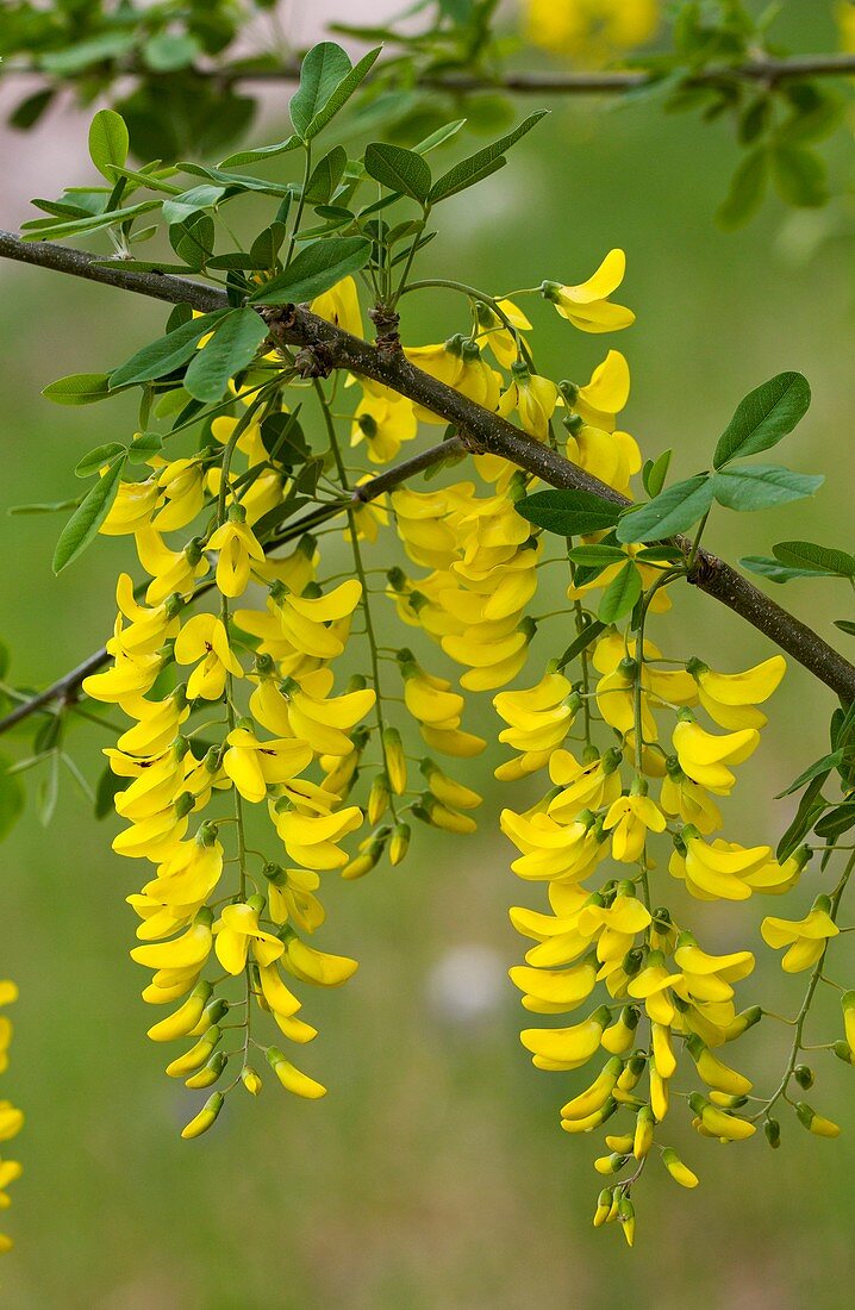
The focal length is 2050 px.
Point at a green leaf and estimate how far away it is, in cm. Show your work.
Location: (86, 223)
Edge pixels: (24, 236), (160, 205)
Span in pixels = √((160 - 24)² + (236 - 205)²) = 139 px
Real span ≈ 2.9 cm
Depth = focal length · real span / span in pixels = 2050 · 2.9 / 139 = 42.8 cm
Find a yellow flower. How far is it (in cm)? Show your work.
Location: (553, 847)
Edge pixels: (503, 833), (601, 859)
Span in pixels = √((601 - 503)² + (859 - 833)²) = 101 px
Real span ≈ 2.2 cm
Depth = focal length · real span / span in pixels = 2050 · 2.2 / 101 = 44.7 cm
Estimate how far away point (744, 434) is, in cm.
44.8
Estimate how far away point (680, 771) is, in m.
0.451
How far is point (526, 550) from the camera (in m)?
0.472
